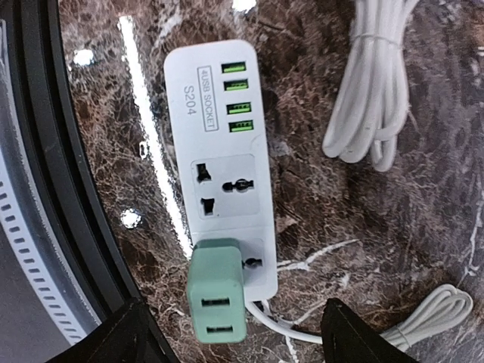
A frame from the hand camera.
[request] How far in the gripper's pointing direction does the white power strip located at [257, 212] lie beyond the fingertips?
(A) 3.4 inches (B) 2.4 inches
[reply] (B)
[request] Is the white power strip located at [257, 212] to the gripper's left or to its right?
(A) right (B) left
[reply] (A)
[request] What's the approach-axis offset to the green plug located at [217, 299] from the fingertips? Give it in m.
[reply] 0.011 metres
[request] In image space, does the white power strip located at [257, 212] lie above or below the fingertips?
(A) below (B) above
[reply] (B)
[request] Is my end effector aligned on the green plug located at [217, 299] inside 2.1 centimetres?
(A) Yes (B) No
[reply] (A)
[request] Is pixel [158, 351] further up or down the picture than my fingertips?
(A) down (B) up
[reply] (A)
